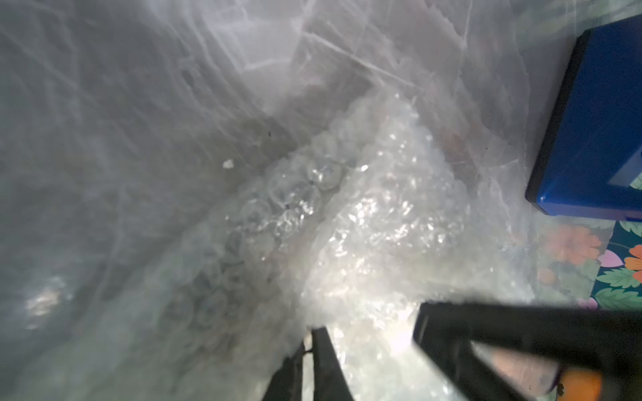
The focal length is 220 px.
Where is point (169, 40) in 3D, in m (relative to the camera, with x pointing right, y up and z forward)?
(-0.043, 0.044, 0.066)

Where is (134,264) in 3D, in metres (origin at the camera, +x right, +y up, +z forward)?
(-0.057, -0.019, 0.071)

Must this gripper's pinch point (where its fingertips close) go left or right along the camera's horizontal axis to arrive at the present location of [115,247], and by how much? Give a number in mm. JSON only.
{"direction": "left", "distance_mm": 60}

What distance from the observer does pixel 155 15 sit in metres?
0.064

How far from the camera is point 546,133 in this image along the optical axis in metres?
0.203

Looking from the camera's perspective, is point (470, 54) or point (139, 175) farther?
point (470, 54)

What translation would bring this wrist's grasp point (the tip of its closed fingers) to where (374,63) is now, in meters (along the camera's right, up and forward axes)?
(0.027, 0.108, 0.005)

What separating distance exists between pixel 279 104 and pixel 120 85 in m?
0.046

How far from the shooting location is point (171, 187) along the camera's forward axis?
0.072m

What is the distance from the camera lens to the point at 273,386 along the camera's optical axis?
0.061 metres

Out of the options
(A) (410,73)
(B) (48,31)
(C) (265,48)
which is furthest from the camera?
(A) (410,73)

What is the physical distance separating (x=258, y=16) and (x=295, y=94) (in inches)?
1.00

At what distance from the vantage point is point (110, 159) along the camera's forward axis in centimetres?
6.4

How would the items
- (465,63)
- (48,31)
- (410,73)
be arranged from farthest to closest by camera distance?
(465,63) → (410,73) → (48,31)

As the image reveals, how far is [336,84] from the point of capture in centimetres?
9.3

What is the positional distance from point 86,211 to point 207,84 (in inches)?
1.95

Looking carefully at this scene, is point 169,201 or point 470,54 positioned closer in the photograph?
point 169,201

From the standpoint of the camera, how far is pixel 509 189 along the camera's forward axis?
18.7 cm

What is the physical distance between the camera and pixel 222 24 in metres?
0.071

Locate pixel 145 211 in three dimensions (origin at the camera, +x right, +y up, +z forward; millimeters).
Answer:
(-53, -3, 70)

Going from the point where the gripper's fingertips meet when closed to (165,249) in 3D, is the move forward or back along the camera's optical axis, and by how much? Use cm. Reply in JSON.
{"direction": "back", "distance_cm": 2.1}

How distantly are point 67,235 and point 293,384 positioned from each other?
74mm

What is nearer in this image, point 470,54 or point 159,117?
point 159,117

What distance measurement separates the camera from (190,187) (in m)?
0.074

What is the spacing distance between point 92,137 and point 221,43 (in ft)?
0.148

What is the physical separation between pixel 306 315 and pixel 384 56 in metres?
0.114

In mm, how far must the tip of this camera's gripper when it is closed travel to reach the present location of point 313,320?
6
